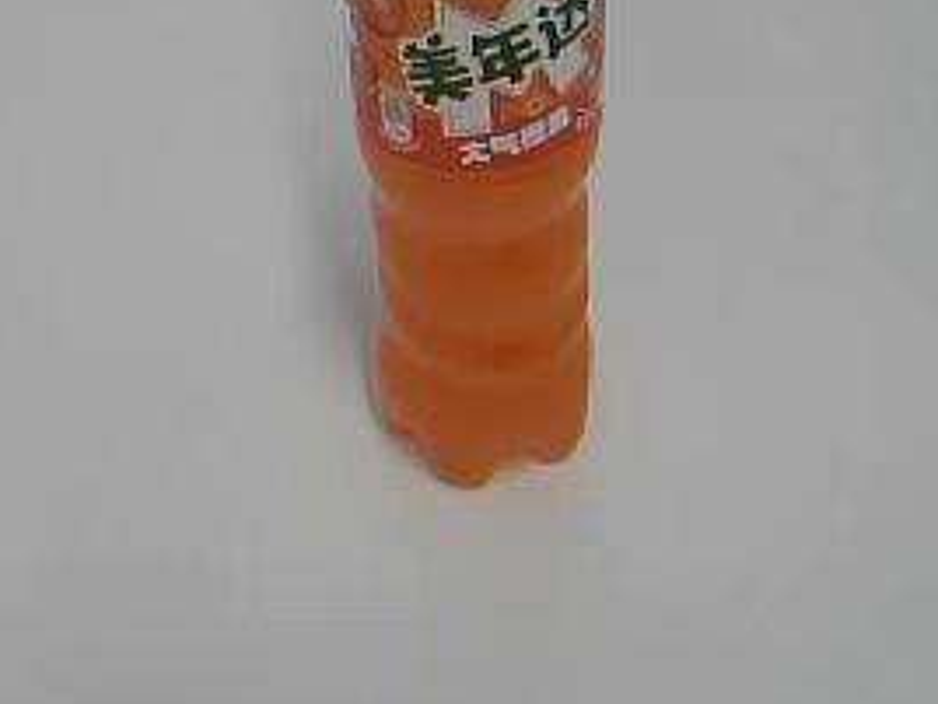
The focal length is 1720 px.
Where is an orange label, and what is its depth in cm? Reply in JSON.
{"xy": [474, 61], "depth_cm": 37.5}
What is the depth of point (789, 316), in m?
0.514
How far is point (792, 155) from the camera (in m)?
0.568
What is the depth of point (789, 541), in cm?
45.4
